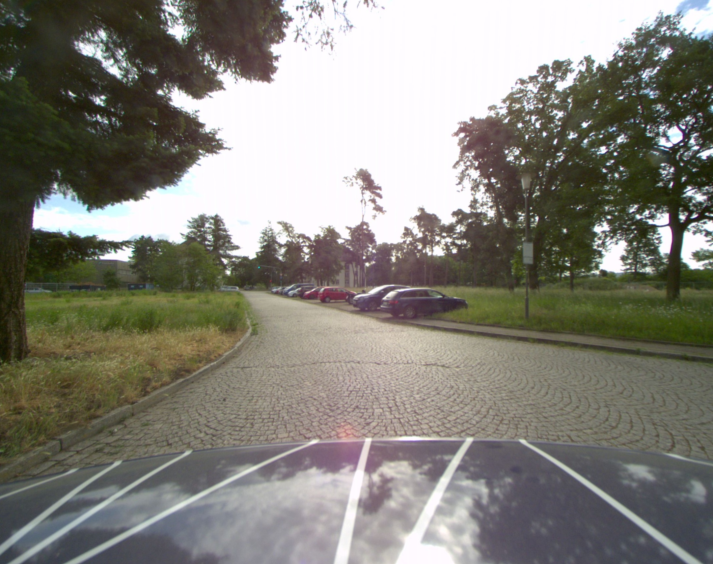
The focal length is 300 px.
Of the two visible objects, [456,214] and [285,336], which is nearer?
[285,336]

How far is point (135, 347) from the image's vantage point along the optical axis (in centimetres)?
711

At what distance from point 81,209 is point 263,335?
6764 millimetres

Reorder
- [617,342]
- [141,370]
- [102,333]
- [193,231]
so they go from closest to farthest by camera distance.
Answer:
[141,370], [617,342], [102,333], [193,231]

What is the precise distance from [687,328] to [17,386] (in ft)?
45.0

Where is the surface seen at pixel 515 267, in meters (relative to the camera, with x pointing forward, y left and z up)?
(36.64, -20.00, 1.76)

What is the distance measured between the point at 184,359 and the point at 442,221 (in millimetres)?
74715

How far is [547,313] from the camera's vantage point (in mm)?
10328

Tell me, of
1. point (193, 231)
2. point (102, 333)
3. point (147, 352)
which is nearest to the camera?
point (147, 352)

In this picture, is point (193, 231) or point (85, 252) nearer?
point (85, 252)

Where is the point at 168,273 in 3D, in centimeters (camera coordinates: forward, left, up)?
(5665, 3433, 153)

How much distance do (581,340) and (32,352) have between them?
12466 mm

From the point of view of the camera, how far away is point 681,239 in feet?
59.1

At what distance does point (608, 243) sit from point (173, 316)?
27326mm

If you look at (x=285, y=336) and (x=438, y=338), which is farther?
(x=285, y=336)

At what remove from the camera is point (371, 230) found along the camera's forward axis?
75786mm

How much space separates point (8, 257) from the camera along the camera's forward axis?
4.40 meters

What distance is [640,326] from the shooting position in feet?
26.7

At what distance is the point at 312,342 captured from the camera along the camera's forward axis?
8920 millimetres

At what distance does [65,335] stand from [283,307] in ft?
46.8

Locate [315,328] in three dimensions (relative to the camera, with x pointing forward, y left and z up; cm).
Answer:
(1196, 159, -184)

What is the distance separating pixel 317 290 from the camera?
3567 centimetres

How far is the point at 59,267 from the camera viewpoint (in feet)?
18.8
